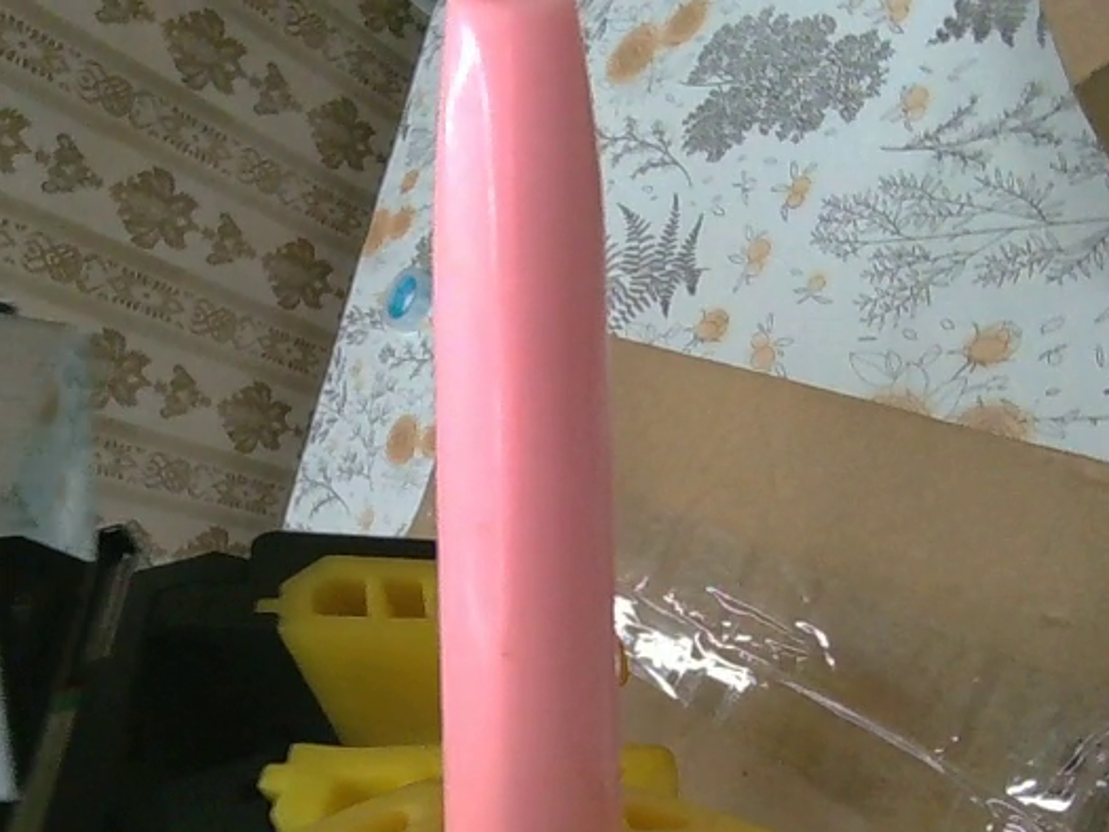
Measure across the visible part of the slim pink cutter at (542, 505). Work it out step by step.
True span ≈ 1.3 cm
Edge pixels: (437, 509), (610, 504)
Span in pixels = √((610 − 437)² + (509 − 504)²) = 173 px
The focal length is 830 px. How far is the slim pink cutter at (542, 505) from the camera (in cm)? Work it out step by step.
Depth = focal length × true span ÷ span in pixels = 830 × 1.3 ÷ 173 = 6.2 cm
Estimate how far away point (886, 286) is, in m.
0.374
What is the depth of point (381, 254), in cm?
71.1
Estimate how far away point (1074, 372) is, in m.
0.311
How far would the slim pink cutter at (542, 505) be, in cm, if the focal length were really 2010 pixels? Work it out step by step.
Depth = focal length × true span ÷ span in pixels = 2010 × 1.3 ÷ 173 = 15.1 cm
